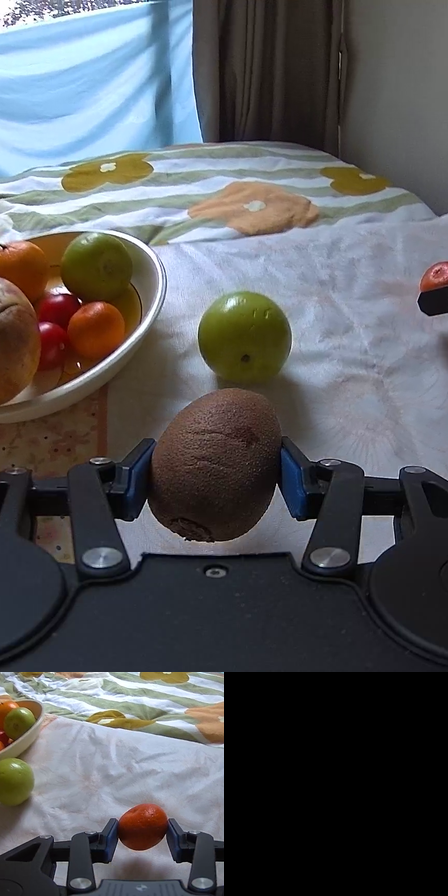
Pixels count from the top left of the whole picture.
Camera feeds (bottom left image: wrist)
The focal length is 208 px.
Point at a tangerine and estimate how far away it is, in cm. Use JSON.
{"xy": [142, 826], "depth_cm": 12.4}
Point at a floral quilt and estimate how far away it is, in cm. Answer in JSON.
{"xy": [166, 687], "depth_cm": 86.7}
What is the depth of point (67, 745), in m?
0.287
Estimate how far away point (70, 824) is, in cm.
19.4
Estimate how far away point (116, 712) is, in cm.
73.6
